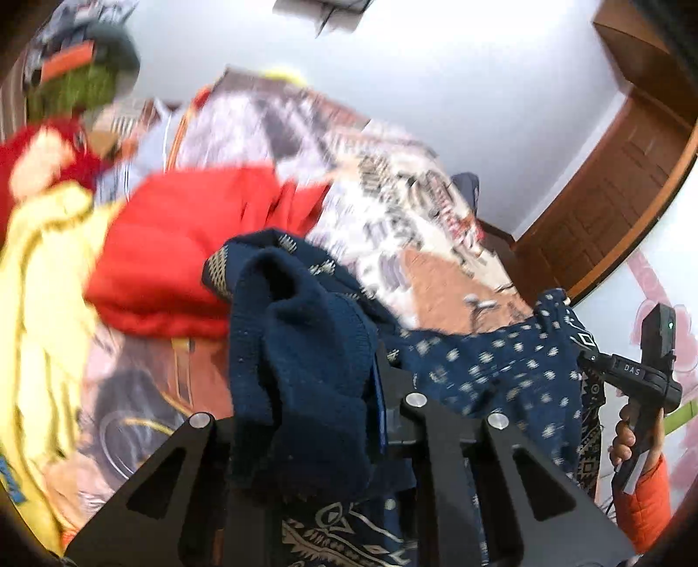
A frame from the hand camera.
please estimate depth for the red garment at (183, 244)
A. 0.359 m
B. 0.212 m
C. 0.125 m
B
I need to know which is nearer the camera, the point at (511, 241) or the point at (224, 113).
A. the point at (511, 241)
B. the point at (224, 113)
B
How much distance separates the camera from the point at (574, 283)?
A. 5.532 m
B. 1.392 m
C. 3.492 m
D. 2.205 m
B
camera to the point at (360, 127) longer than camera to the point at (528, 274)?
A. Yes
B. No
B
